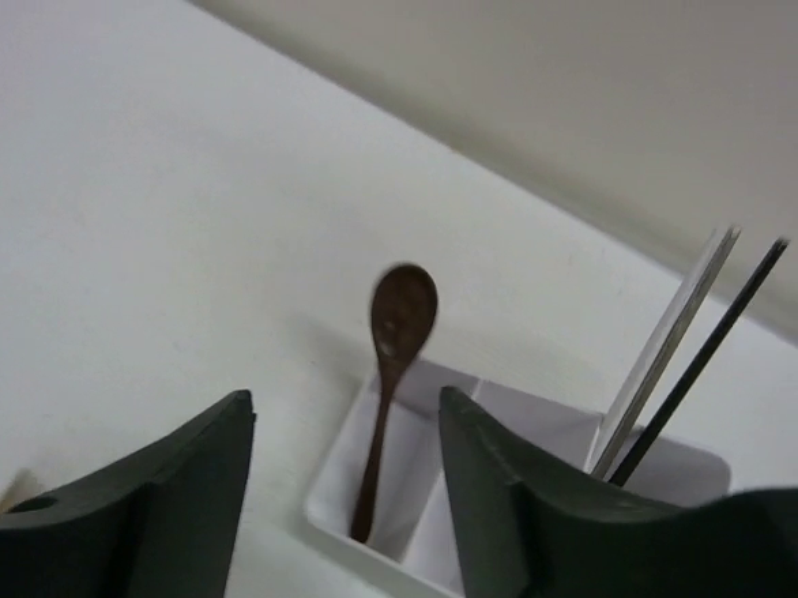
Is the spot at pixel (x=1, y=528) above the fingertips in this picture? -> no
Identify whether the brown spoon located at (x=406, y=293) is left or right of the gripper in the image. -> right
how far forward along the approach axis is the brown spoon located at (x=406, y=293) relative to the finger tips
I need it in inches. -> 3.5
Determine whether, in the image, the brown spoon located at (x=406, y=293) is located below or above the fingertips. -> above
